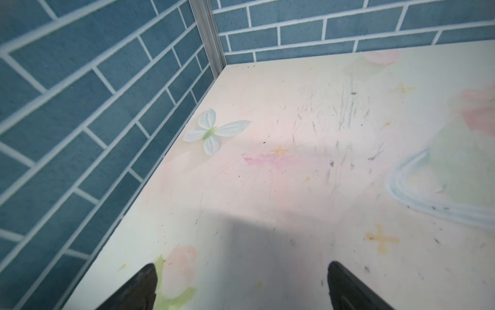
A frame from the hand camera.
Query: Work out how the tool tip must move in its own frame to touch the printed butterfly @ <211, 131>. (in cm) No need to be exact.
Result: left 5, up 0, forward 22
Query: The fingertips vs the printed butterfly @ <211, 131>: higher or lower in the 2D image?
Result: lower
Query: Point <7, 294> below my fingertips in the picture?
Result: yes
